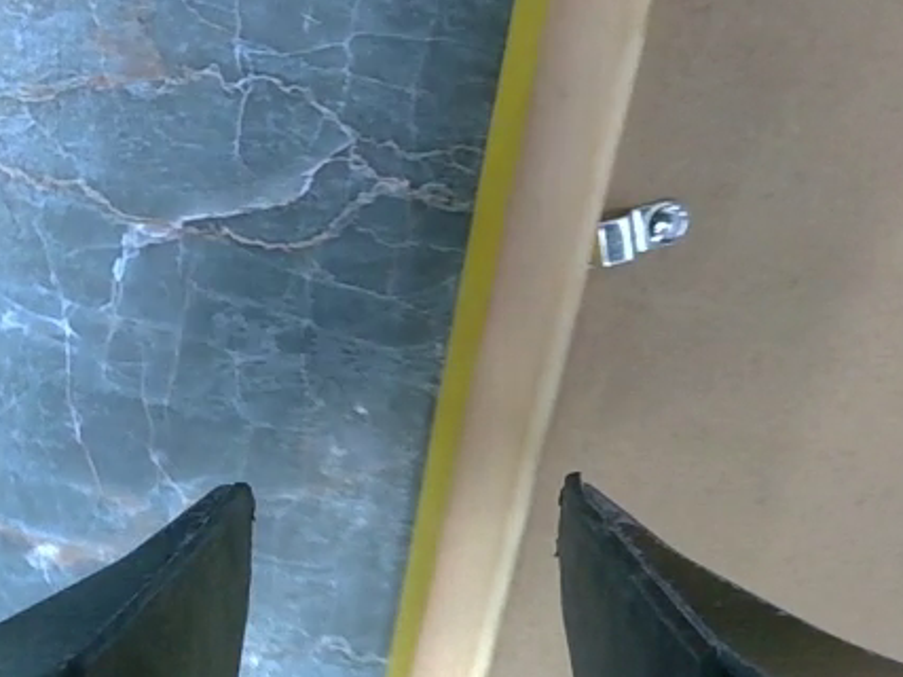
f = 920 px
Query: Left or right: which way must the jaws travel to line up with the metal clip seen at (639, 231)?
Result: right
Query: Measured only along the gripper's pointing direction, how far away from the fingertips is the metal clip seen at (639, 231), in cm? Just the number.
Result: 4.0
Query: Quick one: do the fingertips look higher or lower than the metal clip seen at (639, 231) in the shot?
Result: lower
